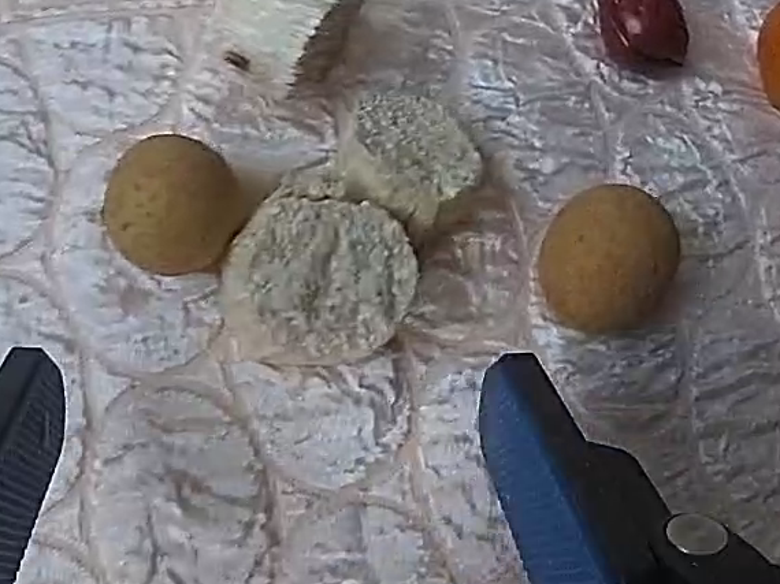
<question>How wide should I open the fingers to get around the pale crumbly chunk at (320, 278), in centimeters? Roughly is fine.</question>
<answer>3 cm</answer>
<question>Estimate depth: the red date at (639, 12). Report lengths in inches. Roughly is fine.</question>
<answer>7 in</answer>
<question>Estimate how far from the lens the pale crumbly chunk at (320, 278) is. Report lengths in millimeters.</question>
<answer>134 mm</answer>
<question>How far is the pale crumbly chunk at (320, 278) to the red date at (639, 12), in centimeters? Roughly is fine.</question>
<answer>10 cm</answer>
